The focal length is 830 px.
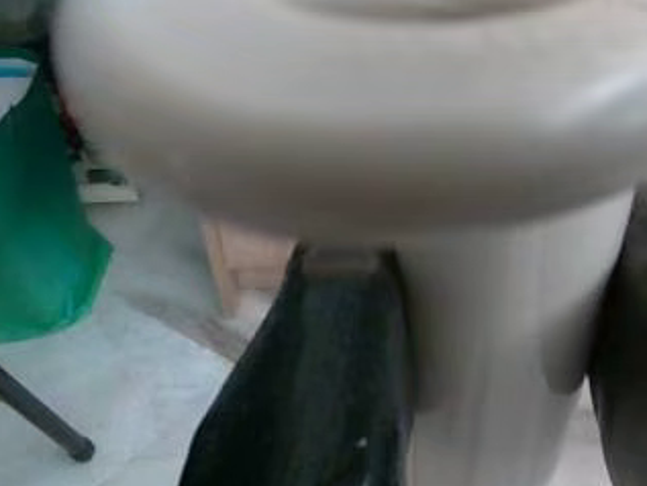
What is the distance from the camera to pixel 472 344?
0.257 feet

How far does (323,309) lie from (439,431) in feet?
0.096

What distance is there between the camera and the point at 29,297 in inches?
38.64

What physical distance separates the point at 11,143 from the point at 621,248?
94.1cm

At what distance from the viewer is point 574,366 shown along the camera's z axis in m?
0.084

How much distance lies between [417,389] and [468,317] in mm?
13

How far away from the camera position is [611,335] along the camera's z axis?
0.078 m

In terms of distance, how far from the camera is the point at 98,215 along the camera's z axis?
1166mm

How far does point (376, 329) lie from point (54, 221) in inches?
39.26

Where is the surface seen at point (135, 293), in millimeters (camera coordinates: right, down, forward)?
(-235, 63, 1068)

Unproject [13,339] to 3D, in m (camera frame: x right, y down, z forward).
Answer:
(-0.371, 0.116, 1.027)

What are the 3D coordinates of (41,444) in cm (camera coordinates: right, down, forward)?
(-30.4, 21.8, 92.6)

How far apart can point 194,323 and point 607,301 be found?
97.1cm

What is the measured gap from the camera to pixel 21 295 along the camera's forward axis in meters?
0.976

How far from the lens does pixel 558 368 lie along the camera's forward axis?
8.3 centimetres

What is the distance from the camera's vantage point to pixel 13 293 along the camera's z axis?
97.1 centimetres

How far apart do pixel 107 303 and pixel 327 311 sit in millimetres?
1028

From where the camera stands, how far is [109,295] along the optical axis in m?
1.068
